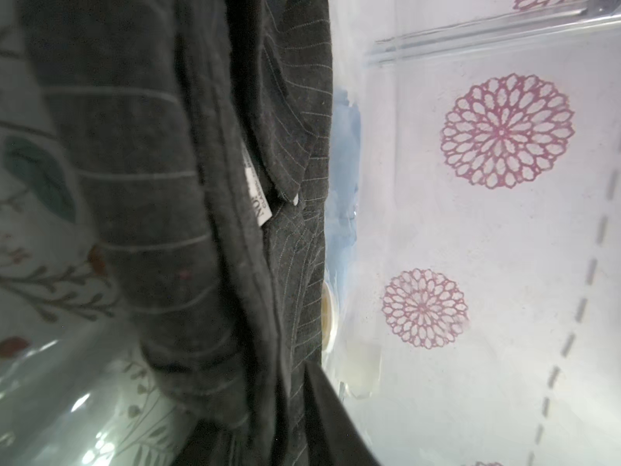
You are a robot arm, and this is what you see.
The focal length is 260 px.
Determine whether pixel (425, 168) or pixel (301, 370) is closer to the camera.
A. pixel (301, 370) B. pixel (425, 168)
A. pixel (301, 370)
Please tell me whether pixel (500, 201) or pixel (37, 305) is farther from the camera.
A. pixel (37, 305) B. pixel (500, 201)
B. pixel (500, 201)
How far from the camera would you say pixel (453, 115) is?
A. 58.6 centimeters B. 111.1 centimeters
A. 58.6 centimeters
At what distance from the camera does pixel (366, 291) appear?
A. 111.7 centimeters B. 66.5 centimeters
B. 66.5 centimeters
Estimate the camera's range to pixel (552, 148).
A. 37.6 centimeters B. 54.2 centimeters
B. 54.2 centimeters
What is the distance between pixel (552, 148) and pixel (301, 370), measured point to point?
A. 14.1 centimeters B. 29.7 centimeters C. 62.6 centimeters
C. 62.6 centimeters
